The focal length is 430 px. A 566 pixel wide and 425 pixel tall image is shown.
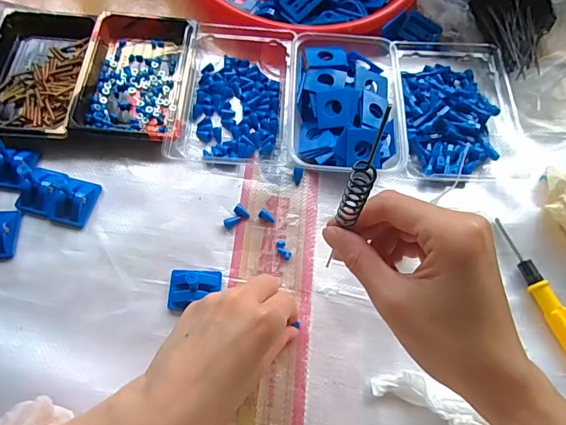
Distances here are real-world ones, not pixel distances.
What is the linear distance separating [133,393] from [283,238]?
18.2 cm

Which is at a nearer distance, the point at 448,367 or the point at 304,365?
the point at 448,367

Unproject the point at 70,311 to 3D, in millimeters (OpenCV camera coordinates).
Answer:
(-178, 82, 362)

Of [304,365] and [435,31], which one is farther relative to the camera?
[435,31]

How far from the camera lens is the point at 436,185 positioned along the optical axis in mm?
441

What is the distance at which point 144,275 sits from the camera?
38.4cm

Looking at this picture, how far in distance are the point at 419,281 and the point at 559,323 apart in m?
0.22

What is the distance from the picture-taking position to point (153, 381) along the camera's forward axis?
0.907ft

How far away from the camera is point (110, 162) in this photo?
16.93 inches

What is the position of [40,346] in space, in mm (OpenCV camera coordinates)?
(-196, 107, 351)

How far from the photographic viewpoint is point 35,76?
1.498 feet

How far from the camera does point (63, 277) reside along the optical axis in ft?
1.23

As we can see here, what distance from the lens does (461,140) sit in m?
0.45

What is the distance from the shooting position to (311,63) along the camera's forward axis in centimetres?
45.1

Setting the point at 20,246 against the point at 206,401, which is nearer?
the point at 206,401

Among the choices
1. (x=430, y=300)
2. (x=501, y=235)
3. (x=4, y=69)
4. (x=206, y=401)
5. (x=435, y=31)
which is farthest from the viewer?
(x=435, y=31)

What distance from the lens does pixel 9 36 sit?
0.47 m

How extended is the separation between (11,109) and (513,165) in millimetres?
529

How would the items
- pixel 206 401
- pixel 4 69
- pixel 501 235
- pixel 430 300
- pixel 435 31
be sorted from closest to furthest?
pixel 430 300
pixel 206 401
pixel 501 235
pixel 4 69
pixel 435 31

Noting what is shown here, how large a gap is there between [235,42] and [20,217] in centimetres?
29.7

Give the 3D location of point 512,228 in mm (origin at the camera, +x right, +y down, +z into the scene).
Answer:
(216, 15, 411)

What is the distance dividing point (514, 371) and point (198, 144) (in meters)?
0.34

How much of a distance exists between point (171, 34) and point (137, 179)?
18.7cm
